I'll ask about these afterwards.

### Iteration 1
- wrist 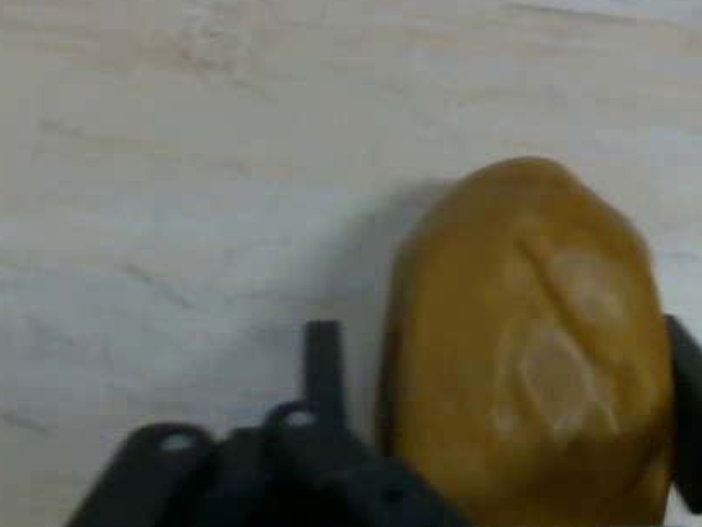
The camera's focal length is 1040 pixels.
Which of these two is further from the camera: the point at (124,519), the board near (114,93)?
the board near (114,93)


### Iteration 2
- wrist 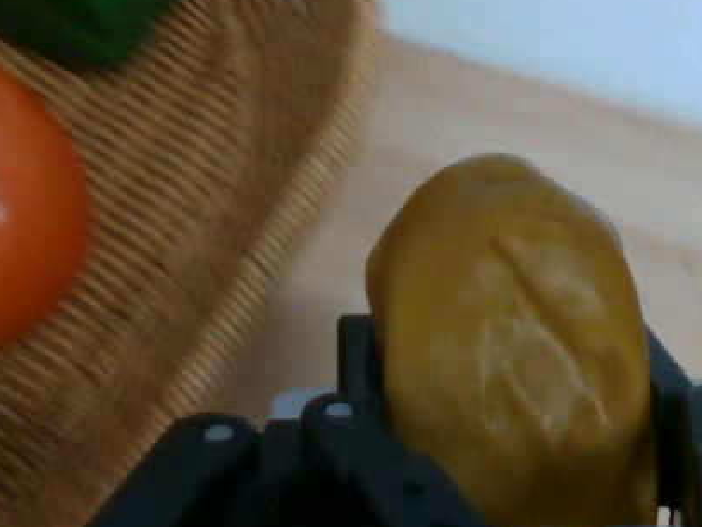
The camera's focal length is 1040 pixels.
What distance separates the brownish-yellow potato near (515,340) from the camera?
15.5 centimeters

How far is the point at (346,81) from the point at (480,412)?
17.0 centimeters

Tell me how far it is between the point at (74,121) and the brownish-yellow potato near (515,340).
24.2 centimeters

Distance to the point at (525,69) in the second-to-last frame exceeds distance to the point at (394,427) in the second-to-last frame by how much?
4.6 centimeters

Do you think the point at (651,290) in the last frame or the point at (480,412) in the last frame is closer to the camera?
the point at (480,412) in the last frame

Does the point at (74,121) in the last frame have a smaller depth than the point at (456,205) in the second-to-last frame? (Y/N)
N

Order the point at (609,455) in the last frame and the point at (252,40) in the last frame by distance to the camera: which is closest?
the point at (609,455) in the last frame

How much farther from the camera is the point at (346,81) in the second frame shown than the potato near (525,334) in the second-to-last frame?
13.7 centimeters

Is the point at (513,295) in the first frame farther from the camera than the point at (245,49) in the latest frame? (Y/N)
N

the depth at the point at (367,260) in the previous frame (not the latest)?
20.5 centimeters

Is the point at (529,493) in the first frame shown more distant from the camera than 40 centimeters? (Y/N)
N

